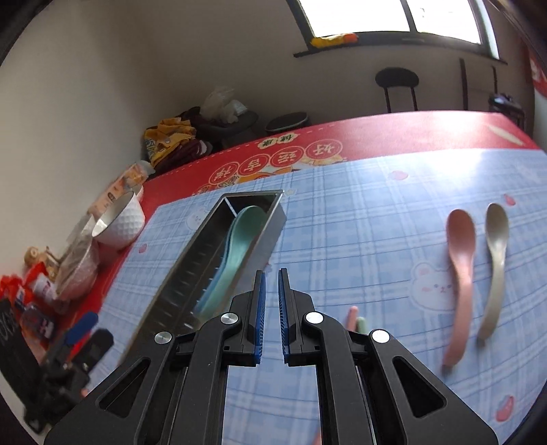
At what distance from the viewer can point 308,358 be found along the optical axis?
0.210 feet

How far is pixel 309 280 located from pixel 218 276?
0.092 meters

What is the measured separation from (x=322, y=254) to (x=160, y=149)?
844mm

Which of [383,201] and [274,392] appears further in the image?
[383,201]

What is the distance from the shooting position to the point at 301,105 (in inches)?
40.57

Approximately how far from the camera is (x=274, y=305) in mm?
191

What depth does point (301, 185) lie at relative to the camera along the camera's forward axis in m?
0.310

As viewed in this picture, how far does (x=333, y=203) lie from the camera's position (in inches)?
10.16

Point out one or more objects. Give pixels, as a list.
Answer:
- grey spoon [494,263]
- pink spoon [459,270]

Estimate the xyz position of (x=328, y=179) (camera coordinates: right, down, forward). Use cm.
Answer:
(8.6, -7.1, 29.8)

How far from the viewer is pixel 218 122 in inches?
36.85

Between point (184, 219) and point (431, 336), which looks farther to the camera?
point (184, 219)

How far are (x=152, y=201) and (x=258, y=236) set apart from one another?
1.441 feet

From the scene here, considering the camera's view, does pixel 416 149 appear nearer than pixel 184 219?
Yes

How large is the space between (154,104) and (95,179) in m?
0.573

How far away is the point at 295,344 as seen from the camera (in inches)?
2.68

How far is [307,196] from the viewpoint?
286 mm

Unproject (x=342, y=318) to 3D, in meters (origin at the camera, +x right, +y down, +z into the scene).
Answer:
(0.061, 0.076, 0.158)
